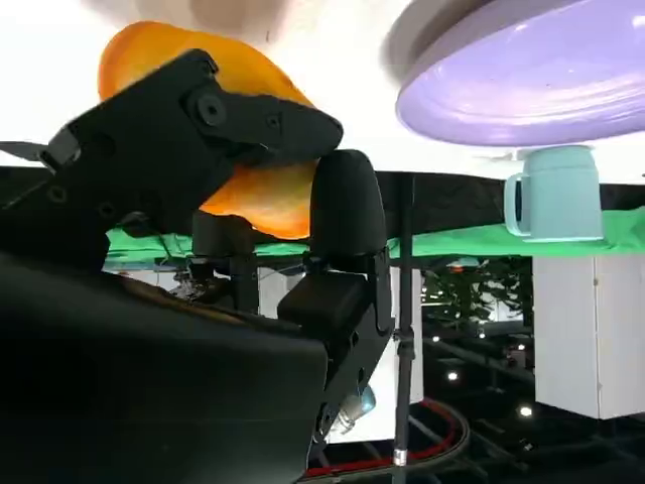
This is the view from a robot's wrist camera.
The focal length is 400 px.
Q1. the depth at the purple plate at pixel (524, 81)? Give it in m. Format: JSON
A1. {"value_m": 0.244}

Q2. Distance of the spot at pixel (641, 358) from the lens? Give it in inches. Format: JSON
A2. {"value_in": 84.7}

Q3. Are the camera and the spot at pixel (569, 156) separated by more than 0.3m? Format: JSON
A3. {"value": true}

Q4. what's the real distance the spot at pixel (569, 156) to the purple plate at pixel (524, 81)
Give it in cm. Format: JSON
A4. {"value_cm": 19.5}

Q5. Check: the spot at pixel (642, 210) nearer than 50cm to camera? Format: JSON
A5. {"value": false}

